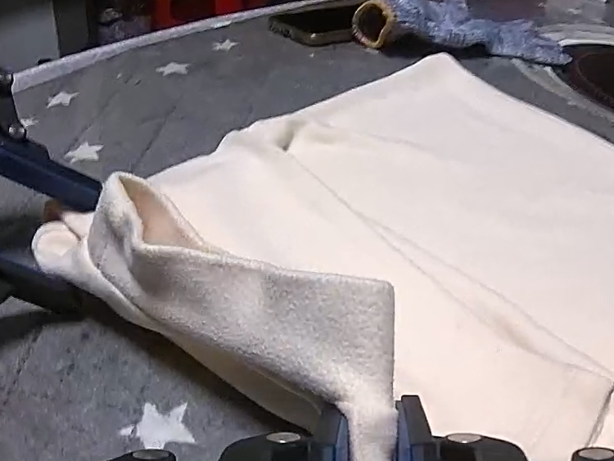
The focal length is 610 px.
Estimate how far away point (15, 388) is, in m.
0.194
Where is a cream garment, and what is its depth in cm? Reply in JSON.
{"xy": [572, 292], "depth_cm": 25.0}
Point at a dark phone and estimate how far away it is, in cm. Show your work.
Pixel: (313, 26)
Endpoints: (275, 31), (351, 22)
Apparent span = sqrt((351 - 275)**2 + (31 - 22)**2) = 77 px
Real span ~ 6.6 cm
Distance = focal length * real span / apparent span = 610 * 6.6 / 77 = 52.3 cm
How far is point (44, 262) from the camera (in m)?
0.216
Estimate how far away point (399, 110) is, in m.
0.370
